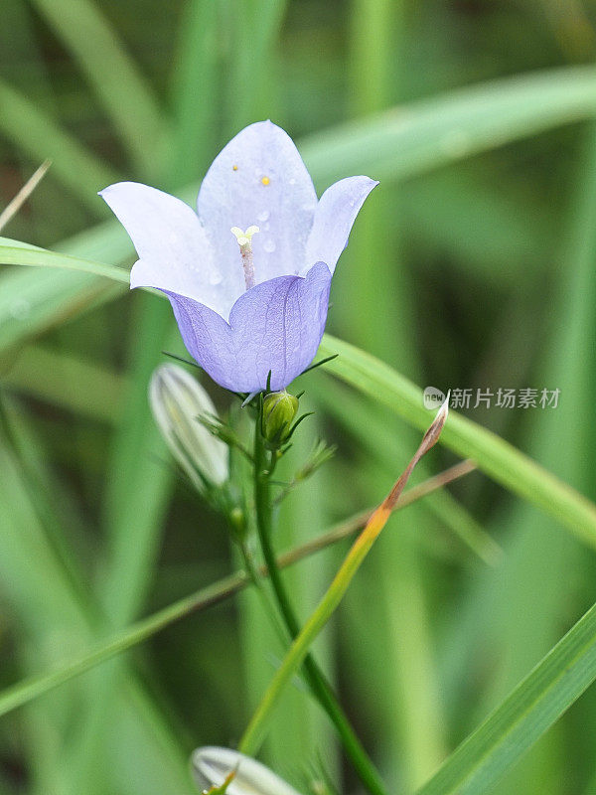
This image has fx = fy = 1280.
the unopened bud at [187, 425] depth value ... 12.5cm
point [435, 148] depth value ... 16.7cm
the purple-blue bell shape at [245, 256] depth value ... 10.9cm
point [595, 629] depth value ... 10.4cm
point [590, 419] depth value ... 17.0cm
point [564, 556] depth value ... 17.5cm
